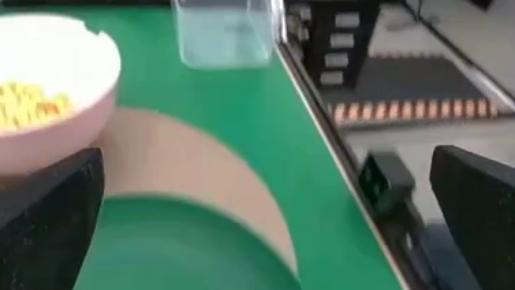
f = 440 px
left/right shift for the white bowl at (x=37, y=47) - 22 cm to the left
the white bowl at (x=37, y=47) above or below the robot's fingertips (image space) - above
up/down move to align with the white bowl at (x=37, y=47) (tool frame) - 6 cm down
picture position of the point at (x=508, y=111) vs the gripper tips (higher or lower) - higher
